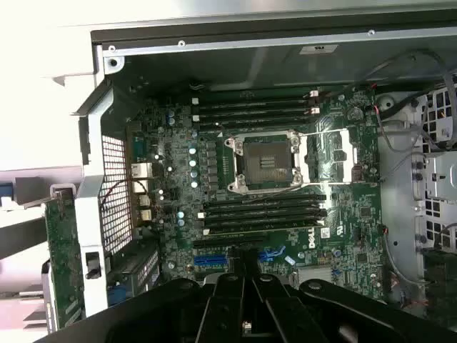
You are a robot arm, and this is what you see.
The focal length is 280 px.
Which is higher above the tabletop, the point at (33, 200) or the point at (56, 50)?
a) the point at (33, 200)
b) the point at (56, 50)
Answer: b
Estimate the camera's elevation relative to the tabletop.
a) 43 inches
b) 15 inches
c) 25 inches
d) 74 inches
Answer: b
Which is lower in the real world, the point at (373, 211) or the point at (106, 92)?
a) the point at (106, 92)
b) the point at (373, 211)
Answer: b
